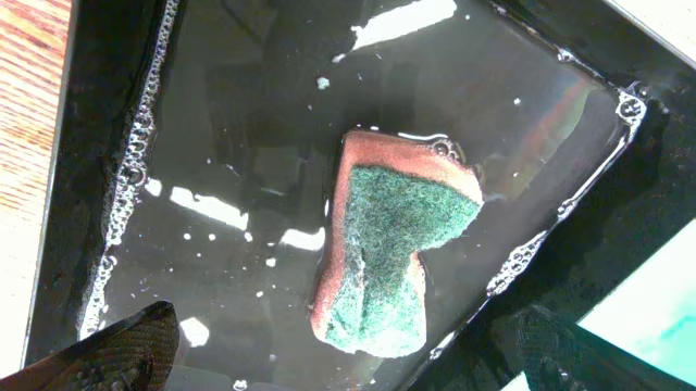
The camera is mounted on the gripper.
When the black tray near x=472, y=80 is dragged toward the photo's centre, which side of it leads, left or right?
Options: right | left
left
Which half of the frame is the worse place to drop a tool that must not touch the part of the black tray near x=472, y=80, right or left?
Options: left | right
right
